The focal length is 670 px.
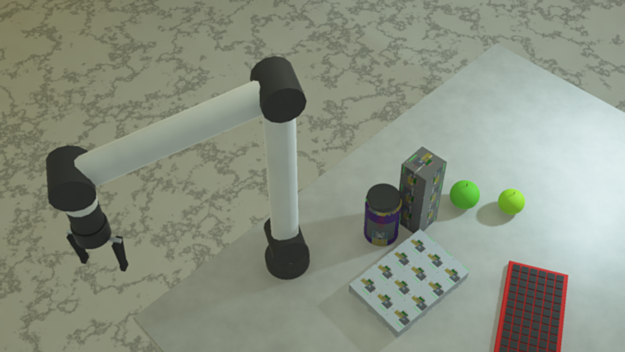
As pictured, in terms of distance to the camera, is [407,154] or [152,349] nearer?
[407,154]

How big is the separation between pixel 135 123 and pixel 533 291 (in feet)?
5.96

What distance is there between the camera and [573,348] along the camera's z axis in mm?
1392

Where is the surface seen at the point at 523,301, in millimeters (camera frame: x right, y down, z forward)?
(457, 271, 1447)

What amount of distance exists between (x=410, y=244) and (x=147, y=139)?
0.69 metres

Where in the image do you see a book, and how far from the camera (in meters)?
(408, 283), 1.470 meters

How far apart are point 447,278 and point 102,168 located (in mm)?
776

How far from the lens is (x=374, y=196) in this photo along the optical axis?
4.864ft

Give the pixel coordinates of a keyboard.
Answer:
[531,310]

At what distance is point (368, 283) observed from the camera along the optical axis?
1473 millimetres

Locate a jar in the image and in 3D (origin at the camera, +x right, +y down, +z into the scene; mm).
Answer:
(382, 214), at (155, 85, 1472)

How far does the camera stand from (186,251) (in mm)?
2326

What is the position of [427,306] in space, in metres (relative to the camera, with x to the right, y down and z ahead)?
(0.247, 0.279, 1.432)

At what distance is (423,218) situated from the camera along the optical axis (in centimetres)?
153.9

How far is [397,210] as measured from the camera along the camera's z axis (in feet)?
4.85

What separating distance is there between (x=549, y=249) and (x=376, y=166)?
46.7 cm

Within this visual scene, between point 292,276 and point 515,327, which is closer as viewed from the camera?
point 515,327

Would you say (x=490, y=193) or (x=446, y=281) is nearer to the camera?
(x=446, y=281)

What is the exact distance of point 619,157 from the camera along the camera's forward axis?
1.72 metres

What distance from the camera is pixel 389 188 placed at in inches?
58.86

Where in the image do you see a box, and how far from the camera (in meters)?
(420,189), 1.458 meters
